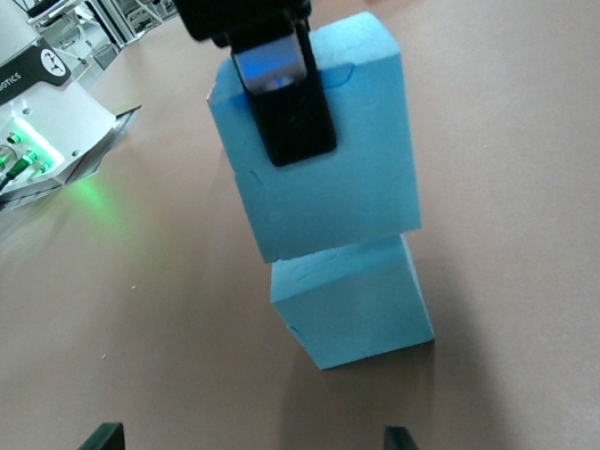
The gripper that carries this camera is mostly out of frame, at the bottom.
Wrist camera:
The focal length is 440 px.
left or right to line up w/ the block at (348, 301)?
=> Right
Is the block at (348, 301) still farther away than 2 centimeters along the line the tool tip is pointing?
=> Yes
